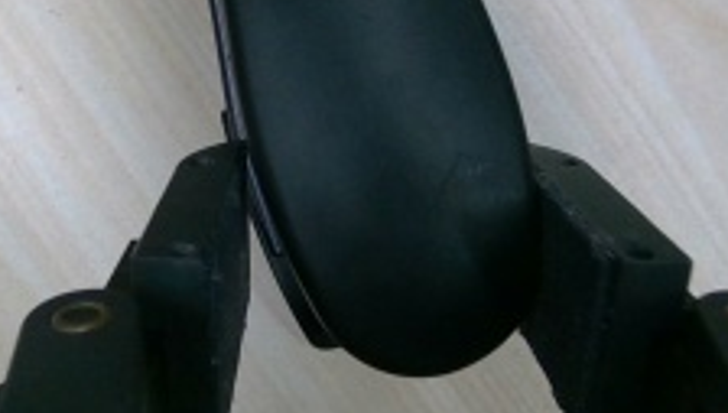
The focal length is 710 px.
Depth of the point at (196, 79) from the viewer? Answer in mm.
Roughly 177mm from the viewpoint.

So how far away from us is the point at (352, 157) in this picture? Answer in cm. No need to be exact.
It's 9cm away.

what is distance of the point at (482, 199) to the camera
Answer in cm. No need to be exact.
It's 9cm away.

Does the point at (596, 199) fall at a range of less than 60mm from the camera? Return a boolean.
false

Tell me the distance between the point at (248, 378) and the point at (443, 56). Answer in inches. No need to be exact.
4in

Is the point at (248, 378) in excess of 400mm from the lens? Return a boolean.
false

